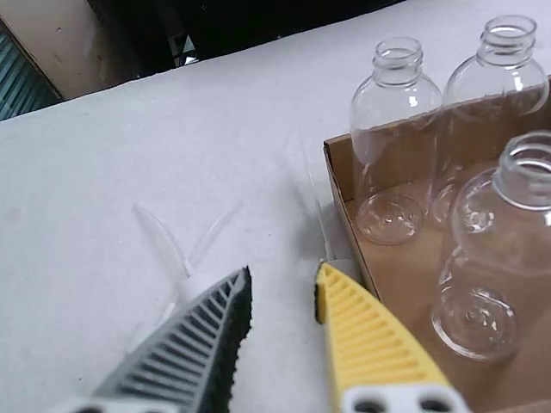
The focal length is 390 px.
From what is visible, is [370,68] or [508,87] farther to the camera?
[370,68]

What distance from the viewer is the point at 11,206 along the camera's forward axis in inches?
13.05

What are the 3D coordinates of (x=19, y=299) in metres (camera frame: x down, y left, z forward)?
(0.063, 0.175, 0.265)

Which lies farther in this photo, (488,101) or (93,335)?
(93,335)

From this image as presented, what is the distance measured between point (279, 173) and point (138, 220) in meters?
0.110

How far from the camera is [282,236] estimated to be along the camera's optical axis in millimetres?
252

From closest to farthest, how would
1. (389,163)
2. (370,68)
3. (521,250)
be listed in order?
1. (521,250)
2. (389,163)
3. (370,68)

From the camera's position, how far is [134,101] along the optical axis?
397mm

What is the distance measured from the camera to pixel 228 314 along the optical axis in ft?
0.345

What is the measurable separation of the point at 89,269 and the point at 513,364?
255 mm

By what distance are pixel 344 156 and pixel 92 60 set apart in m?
0.984

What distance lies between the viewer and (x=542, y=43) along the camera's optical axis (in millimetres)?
319

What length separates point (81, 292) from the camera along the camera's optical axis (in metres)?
0.258

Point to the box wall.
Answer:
(343, 202)

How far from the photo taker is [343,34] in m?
0.392

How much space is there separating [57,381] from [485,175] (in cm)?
24.1

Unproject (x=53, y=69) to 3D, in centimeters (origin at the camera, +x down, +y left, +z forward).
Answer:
(-30.1, 48.6, 85.3)

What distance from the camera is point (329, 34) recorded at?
1.304ft
